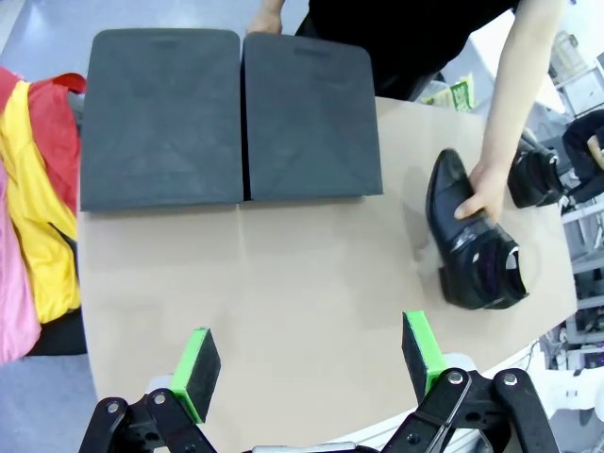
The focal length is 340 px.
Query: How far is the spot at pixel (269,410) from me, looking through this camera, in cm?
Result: ~44.2 cm
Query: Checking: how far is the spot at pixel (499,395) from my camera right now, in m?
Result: ~0.079 m
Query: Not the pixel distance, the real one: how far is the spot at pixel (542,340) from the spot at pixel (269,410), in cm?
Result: ~235.5 cm
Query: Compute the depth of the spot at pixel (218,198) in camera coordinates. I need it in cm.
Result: ~42.8 cm
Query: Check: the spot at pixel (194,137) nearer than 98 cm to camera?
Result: yes
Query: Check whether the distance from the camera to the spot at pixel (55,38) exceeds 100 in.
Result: no
